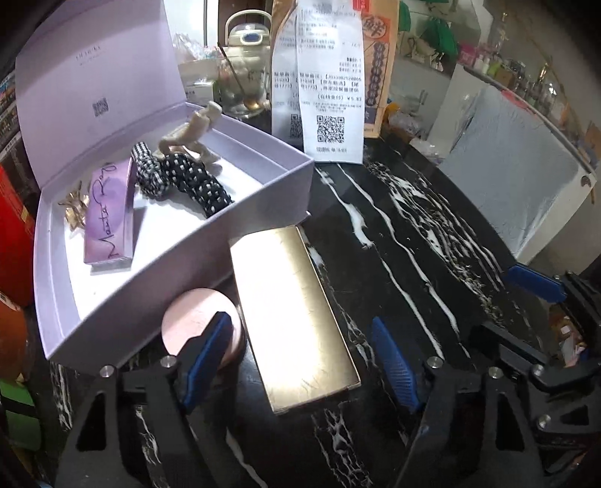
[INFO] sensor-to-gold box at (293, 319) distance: 112 mm
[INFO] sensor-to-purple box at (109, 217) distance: 142 mm
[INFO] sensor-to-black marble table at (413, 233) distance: 208 mm
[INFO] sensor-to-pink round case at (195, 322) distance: 120 mm
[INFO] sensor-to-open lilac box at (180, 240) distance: 107 mm
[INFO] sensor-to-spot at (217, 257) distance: 139 mm
